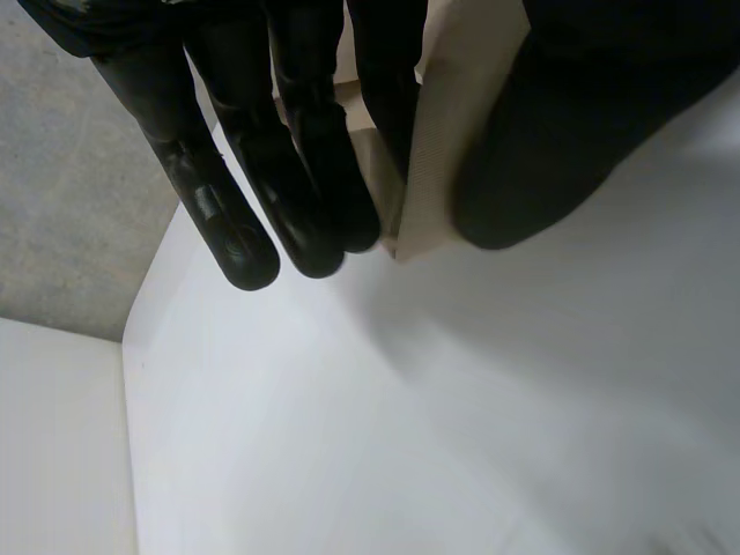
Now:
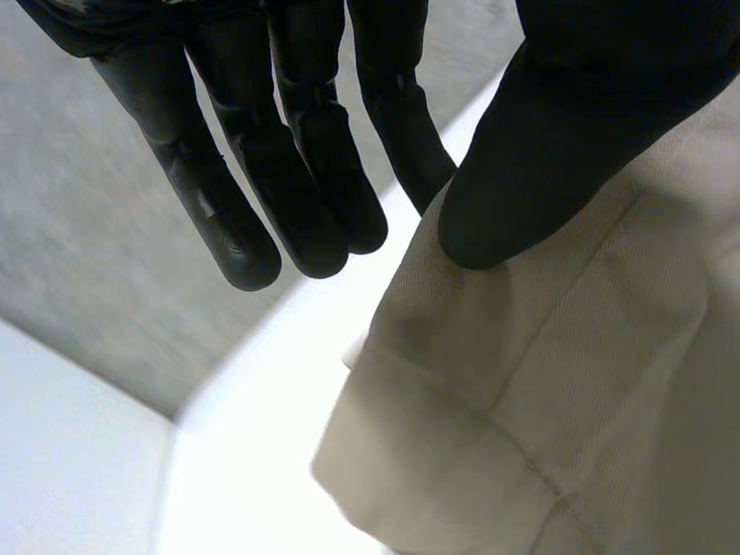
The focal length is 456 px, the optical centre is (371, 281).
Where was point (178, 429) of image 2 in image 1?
[126, 348]
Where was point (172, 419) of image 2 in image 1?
[118, 340]
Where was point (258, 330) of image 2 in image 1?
[180, 212]
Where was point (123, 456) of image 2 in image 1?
[60, 391]
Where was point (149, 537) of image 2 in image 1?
[120, 464]
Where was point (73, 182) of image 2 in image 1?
out of view
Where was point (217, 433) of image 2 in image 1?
[164, 333]
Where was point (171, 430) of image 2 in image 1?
[119, 352]
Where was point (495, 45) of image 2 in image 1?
out of view
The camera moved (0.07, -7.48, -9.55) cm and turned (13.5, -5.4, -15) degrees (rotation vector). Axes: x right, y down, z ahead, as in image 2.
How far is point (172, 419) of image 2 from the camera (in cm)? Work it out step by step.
In image 1: (118, 340)
Lens distortion: small
Without the rotation = (118, 340) rotated by (-13.5, 5.4, 15) degrees = (142, 384)
Shift in y = 384 - 419 = -35 px
Pixels from centre = 384 - 281 = 103 px
Depth = (focal length * move down - pixels from centre * move ahead) / shift = (456 * (-7.48) - 103 * (-9.55)) / (-35) = (-3410.88 - (-983.65)) / (-35) = -2427.23 / (-35) = 69.3 cm
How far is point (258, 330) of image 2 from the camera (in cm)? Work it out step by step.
In image 1: (180, 212)
Lens distortion: small
Without the rotation = (180, 212) rotated by (-13.5, 5.4, 15) degrees = (241, 280)
Shift in y = 280 - 330 = -50 px
Pixels from centre = 280 - 281 = -1 px
Depth = (focal length * move down - pixels from centre * move ahead) / shift = (456 * (-7.48) - (-1) * (-9.55)) / (-50) = (-3410.88 - 9.55) / (-50) = -3420.43 / (-50) = 68.4 cm
